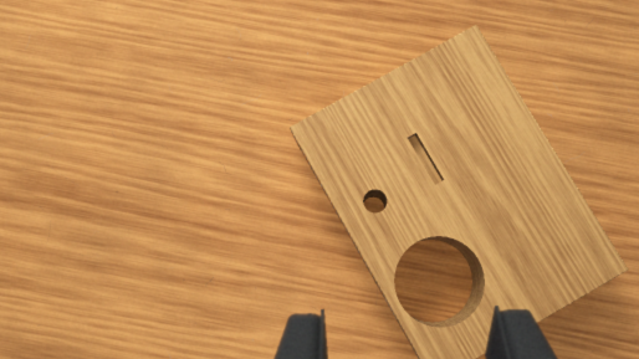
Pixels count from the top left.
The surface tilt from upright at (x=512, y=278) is 90°.
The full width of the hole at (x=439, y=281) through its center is 5.3 cm.
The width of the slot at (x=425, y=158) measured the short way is 0.6 cm.
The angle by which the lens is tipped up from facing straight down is 9°.
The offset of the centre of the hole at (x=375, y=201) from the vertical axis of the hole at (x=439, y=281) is 6.1 cm.
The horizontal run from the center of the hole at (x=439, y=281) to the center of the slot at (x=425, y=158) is 7.4 cm.
